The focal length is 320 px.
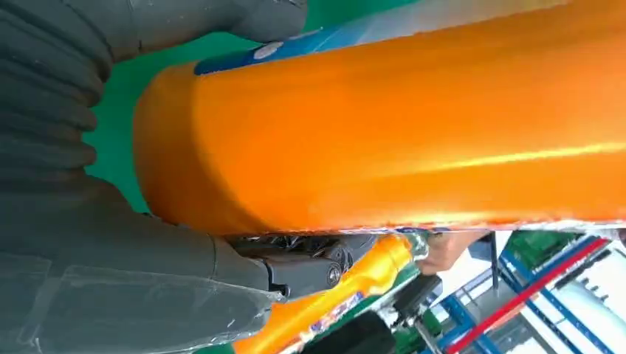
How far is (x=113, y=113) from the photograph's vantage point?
18.4 centimetres

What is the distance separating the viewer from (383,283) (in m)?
0.44

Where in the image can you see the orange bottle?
(413, 119)

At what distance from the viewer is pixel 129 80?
0.18 metres

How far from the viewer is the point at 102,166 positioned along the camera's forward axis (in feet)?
0.67

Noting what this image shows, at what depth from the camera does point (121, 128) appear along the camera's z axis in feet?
0.63

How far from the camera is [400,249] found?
1.476ft

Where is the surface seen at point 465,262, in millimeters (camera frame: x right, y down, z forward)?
(463, 253, 970)

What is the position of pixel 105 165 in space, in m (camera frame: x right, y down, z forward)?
(-0.134, -0.009, 0.205)

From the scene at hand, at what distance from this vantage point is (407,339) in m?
2.24

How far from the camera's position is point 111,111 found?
183 millimetres
